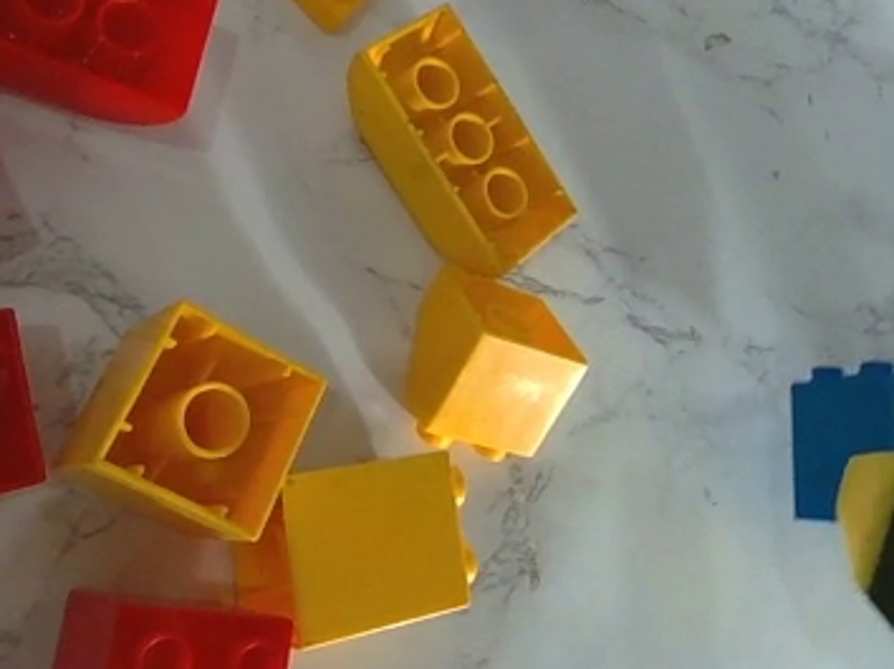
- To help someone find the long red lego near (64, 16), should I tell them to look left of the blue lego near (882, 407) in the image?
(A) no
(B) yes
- (B)
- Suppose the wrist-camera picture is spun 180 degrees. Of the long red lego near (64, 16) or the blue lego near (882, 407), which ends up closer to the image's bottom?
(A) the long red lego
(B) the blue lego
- (A)
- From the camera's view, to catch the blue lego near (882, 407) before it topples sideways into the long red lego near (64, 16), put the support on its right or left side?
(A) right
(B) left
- (B)
